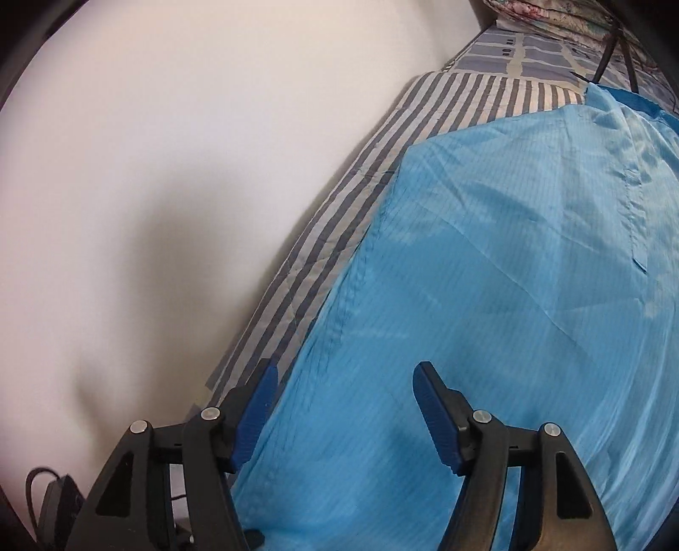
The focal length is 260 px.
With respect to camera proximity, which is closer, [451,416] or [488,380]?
[451,416]

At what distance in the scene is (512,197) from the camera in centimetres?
16.8

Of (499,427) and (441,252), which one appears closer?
(499,427)

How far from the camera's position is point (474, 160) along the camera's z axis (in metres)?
0.20

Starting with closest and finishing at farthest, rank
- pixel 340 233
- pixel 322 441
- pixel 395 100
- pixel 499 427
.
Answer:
1. pixel 499 427
2. pixel 322 441
3. pixel 340 233
4. pixel 395 100

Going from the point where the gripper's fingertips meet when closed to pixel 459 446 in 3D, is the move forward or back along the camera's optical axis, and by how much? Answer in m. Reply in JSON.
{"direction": "back", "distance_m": 0.065}

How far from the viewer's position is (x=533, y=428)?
9.4cm

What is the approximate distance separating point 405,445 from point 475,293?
0.11 metres

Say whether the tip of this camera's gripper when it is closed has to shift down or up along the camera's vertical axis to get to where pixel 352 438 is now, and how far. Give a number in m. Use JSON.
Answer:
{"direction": "down", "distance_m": 0.059}

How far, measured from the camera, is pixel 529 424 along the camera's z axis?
0.10 meters

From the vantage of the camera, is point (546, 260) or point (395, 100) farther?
point (395, 100)

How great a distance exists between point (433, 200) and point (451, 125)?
12.5 centimetres

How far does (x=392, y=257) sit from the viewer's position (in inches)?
7.62

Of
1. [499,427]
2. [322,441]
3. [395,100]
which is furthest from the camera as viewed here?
[395,100]

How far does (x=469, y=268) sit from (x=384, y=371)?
0.09 metres

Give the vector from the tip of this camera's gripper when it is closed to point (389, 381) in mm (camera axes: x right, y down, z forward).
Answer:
(28, 20, 28)

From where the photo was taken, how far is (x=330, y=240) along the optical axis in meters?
0.24

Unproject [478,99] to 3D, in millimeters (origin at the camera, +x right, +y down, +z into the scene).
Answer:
(174, -249, 235)

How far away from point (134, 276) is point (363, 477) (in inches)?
11.92

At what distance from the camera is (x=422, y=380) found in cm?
10.1

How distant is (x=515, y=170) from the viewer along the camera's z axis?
0.577 ft

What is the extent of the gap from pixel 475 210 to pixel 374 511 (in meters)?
0.23

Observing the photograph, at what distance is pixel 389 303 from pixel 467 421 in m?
0.12

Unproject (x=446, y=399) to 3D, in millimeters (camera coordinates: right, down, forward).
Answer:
(37, 39, 83)

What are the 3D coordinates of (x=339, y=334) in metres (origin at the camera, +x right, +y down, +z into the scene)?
(-0.003, 0.031, 0.185)

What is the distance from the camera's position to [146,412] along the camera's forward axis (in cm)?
27.5

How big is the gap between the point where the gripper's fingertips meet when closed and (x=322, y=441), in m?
0.07
